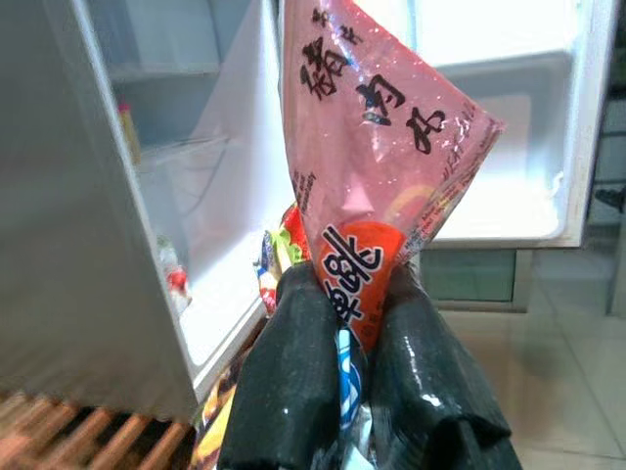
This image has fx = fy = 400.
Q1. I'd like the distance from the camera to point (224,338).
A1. around 443 mm

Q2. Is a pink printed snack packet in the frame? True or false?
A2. true

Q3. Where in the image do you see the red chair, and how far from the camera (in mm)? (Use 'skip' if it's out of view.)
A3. skip

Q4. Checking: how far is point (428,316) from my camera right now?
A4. around 62 mm

